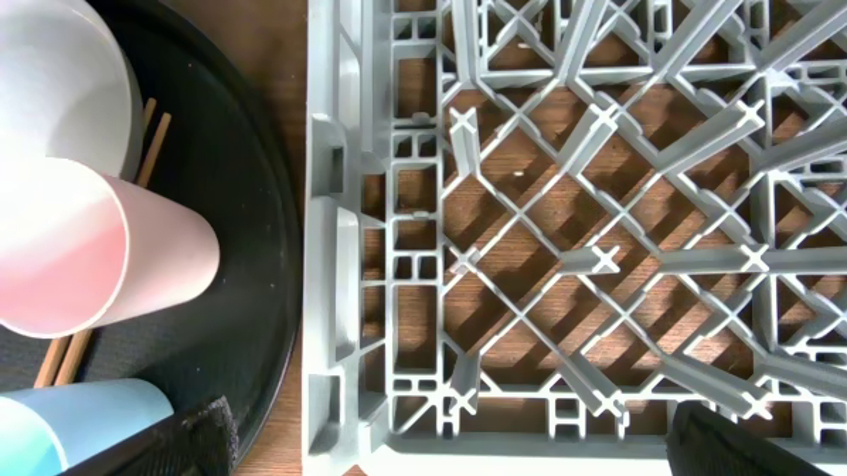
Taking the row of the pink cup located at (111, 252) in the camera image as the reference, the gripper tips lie below it.
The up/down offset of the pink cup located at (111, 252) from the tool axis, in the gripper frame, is 3.5 cm down.
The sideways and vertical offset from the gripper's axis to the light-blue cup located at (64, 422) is 17.4 cm to the left and 8.3 cm down.
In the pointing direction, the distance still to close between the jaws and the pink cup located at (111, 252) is 16.2 cm.
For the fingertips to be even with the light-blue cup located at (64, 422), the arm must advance 8.2 cm.
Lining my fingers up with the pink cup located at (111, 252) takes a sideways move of 19.2 cm to the left.
